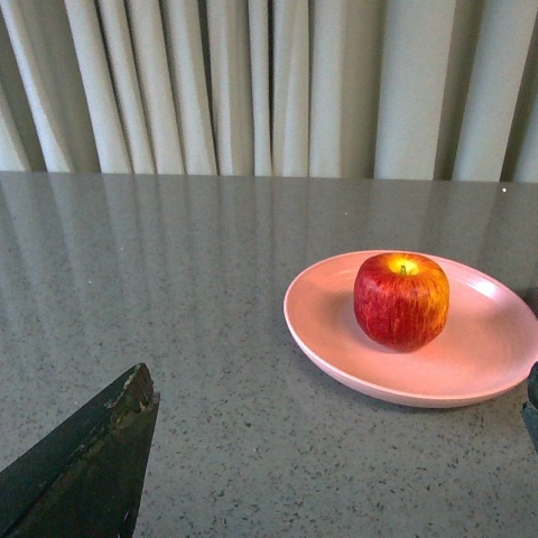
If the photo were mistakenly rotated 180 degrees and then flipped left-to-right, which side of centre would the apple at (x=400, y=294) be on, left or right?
right

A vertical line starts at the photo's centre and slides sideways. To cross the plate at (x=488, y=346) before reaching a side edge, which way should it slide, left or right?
right

